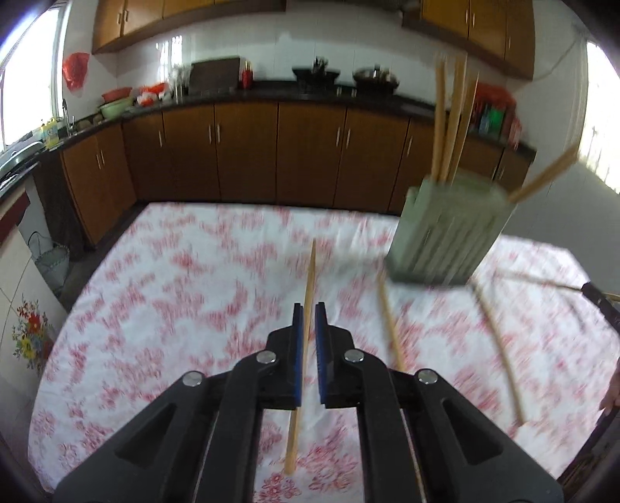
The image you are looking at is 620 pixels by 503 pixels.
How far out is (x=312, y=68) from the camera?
3.574ft

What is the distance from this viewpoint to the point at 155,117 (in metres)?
1.087

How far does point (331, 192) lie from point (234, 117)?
2.464 ft

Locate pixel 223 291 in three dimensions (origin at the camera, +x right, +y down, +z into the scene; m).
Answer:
(-0.097, 0.044, 0.255)

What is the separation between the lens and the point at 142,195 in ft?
4.794

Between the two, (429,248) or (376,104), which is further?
(376,104)

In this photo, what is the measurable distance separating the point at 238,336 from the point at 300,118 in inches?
49.18

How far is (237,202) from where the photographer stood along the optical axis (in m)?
1.514

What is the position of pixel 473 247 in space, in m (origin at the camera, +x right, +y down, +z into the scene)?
(0.203, -0.006, 0.241)

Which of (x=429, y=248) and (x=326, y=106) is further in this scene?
(x=326, y=106)

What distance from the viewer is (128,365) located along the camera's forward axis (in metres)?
0.164

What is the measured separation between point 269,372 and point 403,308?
222 mm

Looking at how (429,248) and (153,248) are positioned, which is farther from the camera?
(153,248)

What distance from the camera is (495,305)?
263mm

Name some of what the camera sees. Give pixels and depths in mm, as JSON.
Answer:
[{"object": "green perforated holder", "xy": [445, 236], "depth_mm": 233}, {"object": "floral tablecloth", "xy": [162, 293], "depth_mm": 240}]

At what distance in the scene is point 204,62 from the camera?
1.247 m

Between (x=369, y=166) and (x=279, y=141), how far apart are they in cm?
54.8

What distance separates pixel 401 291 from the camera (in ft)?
0.914
